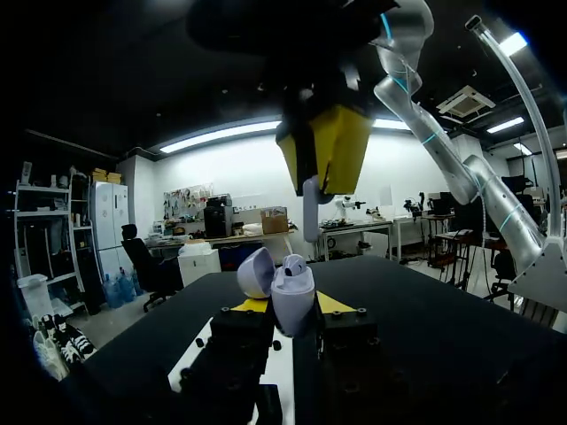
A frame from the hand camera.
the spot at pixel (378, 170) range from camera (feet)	10
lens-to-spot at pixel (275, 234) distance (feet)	8
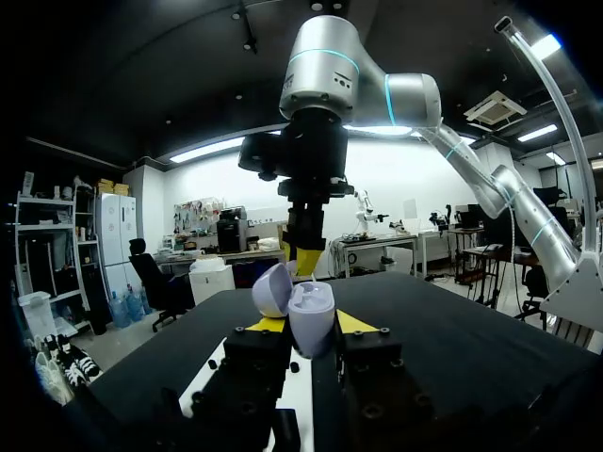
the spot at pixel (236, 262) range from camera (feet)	9
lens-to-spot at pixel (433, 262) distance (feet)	10
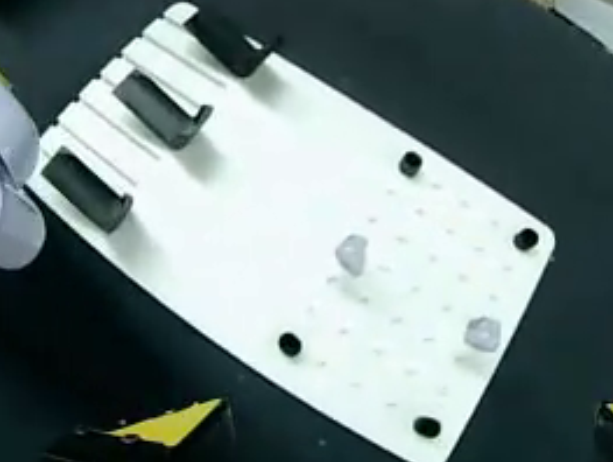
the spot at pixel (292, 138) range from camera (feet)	1
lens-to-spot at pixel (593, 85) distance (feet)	1
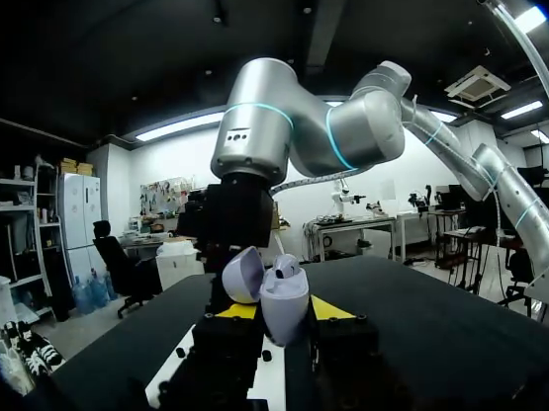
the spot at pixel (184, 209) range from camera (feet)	10
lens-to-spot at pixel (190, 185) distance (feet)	10
